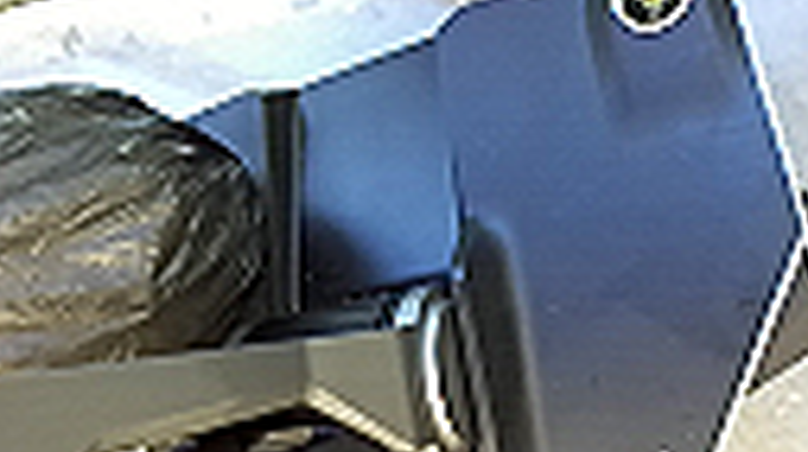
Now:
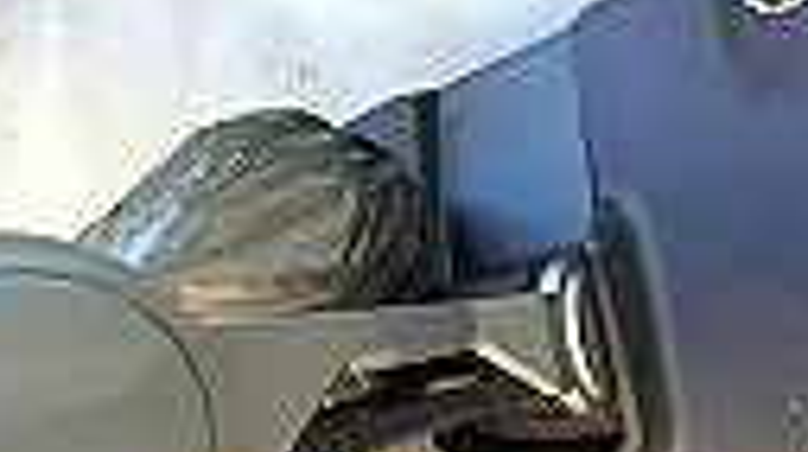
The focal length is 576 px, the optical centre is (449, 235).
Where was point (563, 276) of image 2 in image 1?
[423, 307]
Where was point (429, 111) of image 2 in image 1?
[283, 112]
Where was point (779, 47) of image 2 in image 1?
[650, 68]
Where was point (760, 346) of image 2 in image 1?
[628, 385]
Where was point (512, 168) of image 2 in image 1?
[370, 182]
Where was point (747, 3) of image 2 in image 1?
[619, 19]
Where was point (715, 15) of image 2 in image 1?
[588, 30]
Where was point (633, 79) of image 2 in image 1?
[503, 91]
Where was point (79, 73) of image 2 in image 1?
out of view
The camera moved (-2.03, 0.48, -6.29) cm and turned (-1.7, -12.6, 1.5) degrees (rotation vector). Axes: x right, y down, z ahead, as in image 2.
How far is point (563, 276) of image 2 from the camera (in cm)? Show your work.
Match in image 1: (423, 307)
Lens distortion: small
Corrected for the turn = (423, 307) rotated by (1.7, 12.6, -1.5) degrees = (552, 290)
Parallax in y = 290 - 276 = 14 px
Pixels from centre = 290 - 235 = 55 px
Depth = (focal length * move down - pixels from centre * move ahead) / parallax = (576 * 0.48 - 55 * (-6.29)) / 14 = (276.48 - (-345.95)) / 14 = 622.43 / 14 = 44.5 cm
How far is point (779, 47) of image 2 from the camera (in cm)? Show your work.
Match in image 1: (650, 68)
Lens distortion: small
Corrected for the turn = (650, 68) rotated by (1.7, 12.6, -1.5) degrees = (804, 22)
Parallax in x = 804 - 779 = 25 px
Pixels from centre = 804 - 449 = 355 px
Depth = (focal length * move right - pixels from centre * move ahead) / parallax = (576 * (-2.03) - 355 * (-6.29)) / 25 = (-1169.28 - (-2232.95)) / 25 = 1063.67 / 25 = 42.5 cm
